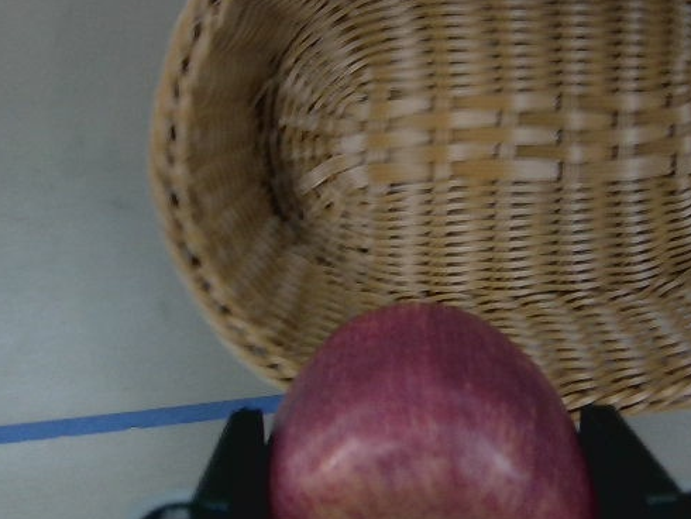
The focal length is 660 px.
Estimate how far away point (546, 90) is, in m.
0.333
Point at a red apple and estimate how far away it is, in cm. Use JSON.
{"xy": [419, 426], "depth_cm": 12.3}
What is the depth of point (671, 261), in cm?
35.3
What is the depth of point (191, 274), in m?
0.270
